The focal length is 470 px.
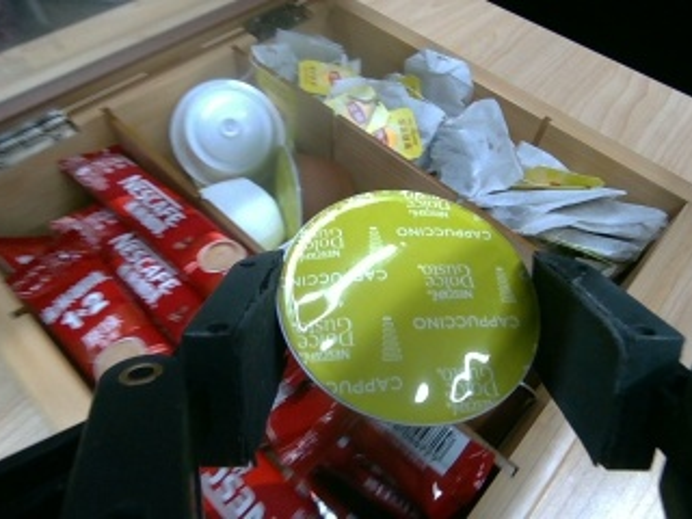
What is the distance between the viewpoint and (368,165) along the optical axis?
0.209 meters

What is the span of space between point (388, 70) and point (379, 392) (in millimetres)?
224

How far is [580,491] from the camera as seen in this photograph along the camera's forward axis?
0.631 ft

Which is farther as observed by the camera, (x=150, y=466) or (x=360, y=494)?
(x=360, y=494)

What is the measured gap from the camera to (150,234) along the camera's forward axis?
16.8 centimetres

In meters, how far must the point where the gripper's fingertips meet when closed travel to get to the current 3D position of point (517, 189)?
0.104

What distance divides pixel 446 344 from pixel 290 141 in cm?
18.2

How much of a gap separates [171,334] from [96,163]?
96mm

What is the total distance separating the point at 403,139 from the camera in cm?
22.5

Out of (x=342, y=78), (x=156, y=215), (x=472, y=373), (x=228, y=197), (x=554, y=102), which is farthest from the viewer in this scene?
(x=554, y=102)

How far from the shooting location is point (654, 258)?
16.9cm

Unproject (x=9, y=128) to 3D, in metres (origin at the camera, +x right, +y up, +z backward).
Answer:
(-0.128, 0.050, -0.182)

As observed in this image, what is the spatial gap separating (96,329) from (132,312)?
0.037 ft

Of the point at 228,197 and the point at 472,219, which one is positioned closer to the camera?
the point at 472,219

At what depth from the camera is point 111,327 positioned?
0.144 meters

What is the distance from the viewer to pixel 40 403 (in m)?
0.134

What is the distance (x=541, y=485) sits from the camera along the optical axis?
0.413 ft

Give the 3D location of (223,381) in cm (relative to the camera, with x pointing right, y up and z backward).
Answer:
(-1.8, -1.8, -6.8)

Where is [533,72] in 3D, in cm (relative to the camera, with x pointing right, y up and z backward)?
(14.5, 14.5, -35.7)

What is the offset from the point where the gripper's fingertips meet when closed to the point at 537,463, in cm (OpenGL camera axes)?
(4.0, -4.9, -1.5)

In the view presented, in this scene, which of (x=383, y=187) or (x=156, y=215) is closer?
(x=156, y=215)

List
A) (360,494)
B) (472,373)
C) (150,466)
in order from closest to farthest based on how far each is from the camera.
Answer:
(150,466) → (472,373) → (360,494)

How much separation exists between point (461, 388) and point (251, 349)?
0.034 metres

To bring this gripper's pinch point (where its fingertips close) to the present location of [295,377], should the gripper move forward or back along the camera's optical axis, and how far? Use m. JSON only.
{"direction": "forward", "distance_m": 0.023}

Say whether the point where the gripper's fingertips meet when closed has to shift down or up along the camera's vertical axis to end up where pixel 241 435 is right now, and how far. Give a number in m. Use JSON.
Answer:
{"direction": "down", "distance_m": 0.019}

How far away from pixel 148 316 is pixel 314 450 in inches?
2.75

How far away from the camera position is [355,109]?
0.762 feet
